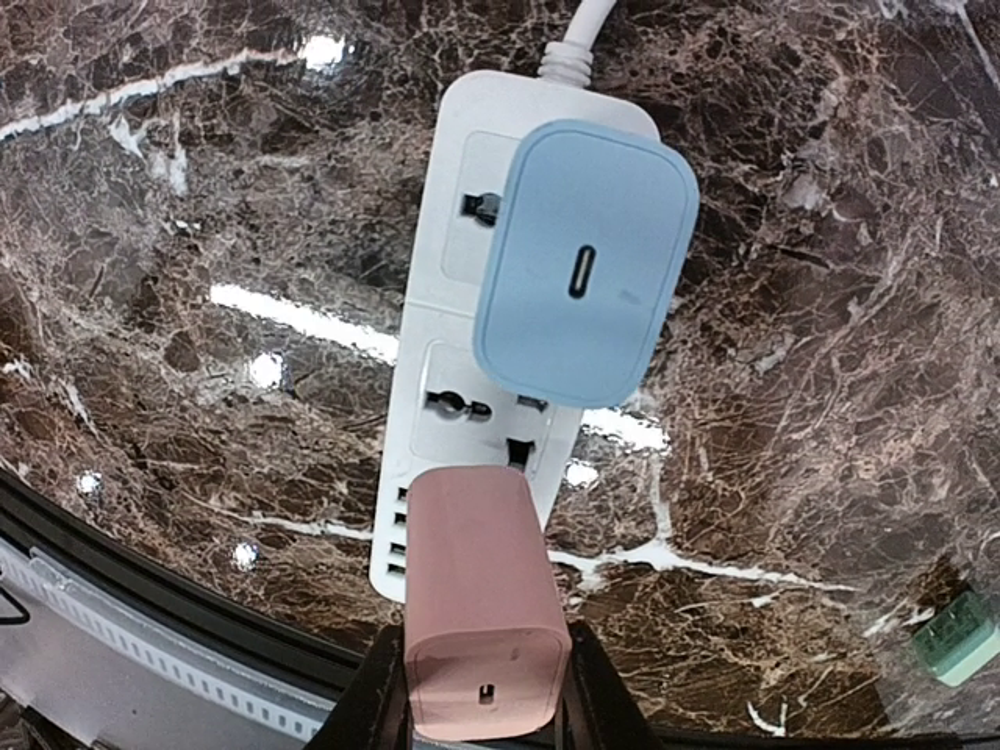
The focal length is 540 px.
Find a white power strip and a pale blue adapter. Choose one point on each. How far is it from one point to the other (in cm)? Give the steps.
White power strip: pixel (453, 417), depth ≈ 13.6 cm
Pale blue adapter: pixel (599, 210), depth ≈ 7.1 cm
Gap in the image plane ≈ 4.1 cm
Depth gap = 13.6 − 7.1 = 6.5 cm
Distance = √(gap in the image plane² + depth gap²) = √(4.1² + 6.5²) = 7.7 cm
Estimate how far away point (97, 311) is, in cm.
17.3
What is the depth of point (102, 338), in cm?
17.8
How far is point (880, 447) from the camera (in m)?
0.15
